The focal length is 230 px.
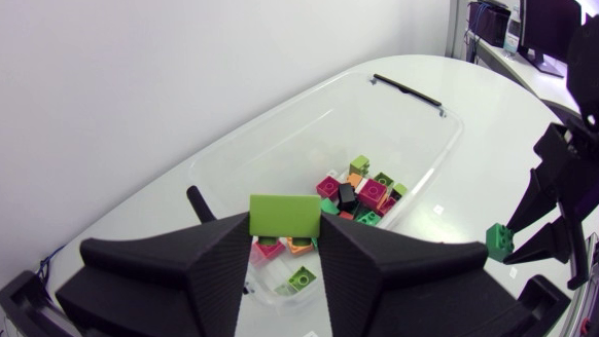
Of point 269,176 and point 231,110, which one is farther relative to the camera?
point 231,110

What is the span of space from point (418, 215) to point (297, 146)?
22.7 cm

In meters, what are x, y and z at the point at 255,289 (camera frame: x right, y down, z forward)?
(-0.029, 0.086, 0.147)

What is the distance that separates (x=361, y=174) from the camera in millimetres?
391

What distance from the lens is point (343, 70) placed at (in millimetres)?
710

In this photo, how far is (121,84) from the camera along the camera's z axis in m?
0.335

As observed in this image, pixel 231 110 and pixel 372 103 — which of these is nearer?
pixel 372 103

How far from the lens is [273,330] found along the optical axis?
261 millimetres

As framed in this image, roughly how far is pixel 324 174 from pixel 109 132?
44.2 cm

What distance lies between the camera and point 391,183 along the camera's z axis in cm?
36.4

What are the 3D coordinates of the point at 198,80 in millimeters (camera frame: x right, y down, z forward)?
(-217, -188, 442)

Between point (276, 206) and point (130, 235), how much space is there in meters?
0.459

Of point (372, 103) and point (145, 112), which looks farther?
point (145, 112)

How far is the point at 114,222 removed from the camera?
408 mm

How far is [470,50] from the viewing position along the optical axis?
3.245ft

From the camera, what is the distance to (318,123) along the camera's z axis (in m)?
0.322

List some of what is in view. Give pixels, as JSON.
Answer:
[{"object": "dark green two-by-two duplo brick", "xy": [497, 240]}]

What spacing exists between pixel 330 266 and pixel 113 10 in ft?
1.607
